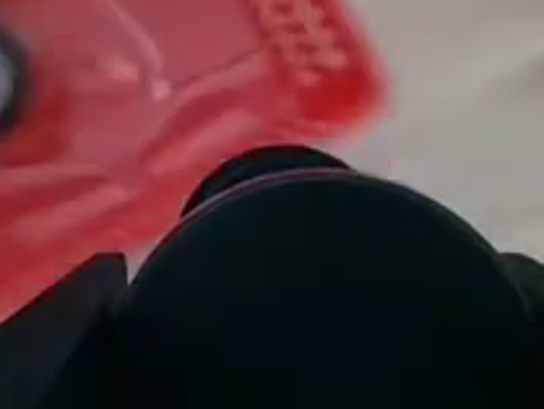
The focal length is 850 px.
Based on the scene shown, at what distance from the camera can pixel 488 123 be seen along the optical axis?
0.286 m

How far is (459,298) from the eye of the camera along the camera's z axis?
0.302 ft

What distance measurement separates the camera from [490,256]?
9.2 centimetres

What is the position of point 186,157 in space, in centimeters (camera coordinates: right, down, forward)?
(-2.8, -1.5, 27.3)

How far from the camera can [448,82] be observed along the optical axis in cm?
28.4

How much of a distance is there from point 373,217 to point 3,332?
0.040m

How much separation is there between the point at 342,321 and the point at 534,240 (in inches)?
8.29

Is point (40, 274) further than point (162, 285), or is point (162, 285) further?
point (40, 274)

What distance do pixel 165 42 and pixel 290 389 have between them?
0.652 feet

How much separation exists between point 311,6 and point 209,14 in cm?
5.1

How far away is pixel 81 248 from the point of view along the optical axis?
23.1 centimetres

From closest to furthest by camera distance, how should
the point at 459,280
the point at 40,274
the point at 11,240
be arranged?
the point at 459,280 → the point at 40,274 → the point at 11,240

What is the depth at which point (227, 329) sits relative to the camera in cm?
9.2

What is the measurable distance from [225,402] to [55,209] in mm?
190

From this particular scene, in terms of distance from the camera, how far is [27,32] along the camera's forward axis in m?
0.269

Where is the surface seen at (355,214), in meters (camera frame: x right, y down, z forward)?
(0.009, 0.001, 0.092)

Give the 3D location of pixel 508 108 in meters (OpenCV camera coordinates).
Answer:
(0.079, -0.033, 0.286)

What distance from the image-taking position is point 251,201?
9.2 cm

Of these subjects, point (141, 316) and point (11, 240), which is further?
point (11, 240)

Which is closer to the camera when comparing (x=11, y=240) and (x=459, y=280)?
(x=459, y=280)

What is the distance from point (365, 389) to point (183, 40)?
200 mm

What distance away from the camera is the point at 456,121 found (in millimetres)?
285

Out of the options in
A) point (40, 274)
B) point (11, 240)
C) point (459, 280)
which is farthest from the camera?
point (11, 240)
